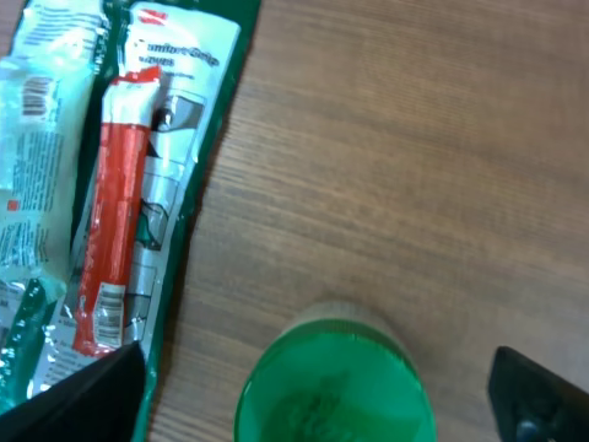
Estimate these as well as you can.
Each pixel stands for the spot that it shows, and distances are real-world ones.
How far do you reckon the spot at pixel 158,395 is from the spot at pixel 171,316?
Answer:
Approximately 44 mm.
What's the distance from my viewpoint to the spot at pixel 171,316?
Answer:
Close to 225 mm.
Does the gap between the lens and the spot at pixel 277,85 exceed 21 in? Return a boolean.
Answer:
False
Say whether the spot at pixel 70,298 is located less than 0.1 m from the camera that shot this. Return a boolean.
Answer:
False
